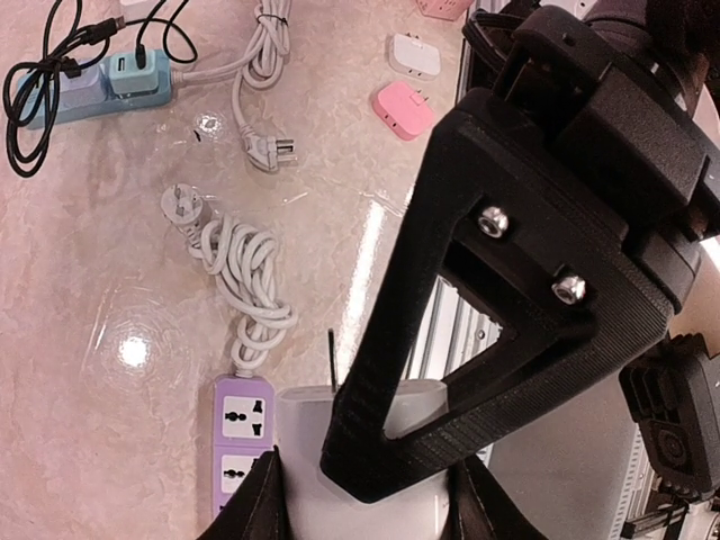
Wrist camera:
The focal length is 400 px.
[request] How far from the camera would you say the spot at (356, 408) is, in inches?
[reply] 2.9 inches
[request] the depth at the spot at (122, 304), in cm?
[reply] 29.8 centimeters
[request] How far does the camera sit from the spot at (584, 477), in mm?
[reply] 461 millimeters
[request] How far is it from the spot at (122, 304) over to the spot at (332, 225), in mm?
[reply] 208 millimeters
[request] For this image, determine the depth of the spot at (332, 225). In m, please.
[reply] 0.380 meters
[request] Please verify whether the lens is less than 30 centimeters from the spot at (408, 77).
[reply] no
